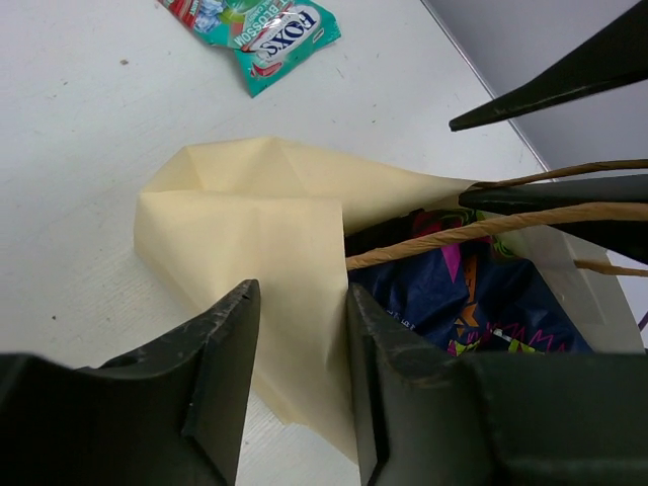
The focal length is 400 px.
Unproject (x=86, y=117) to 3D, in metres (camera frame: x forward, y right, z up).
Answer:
(0.351, -0.205, 0.115)

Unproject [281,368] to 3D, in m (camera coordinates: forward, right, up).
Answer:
(0.159, -0.014, -0.048)

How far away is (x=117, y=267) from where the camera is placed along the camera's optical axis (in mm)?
338

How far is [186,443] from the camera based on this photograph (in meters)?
0.069

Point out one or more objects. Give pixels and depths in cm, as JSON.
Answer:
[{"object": "teal-white snack packet", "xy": [265, 28], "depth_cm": 41.0}]

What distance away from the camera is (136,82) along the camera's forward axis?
0.374m

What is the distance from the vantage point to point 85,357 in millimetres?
316

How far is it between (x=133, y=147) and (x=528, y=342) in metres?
0.348

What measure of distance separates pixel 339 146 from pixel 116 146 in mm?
224

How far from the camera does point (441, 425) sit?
44mm

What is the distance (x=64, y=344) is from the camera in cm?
31.2

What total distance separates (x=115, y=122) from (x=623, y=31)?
373mm

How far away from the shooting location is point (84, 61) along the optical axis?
36.0cm

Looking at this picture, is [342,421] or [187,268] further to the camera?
[187,268]

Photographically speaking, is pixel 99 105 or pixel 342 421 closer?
pixel 342 421

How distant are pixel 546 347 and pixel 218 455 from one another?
0.163m

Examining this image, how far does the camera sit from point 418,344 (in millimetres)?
86

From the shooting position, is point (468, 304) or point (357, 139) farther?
point (357, 139)
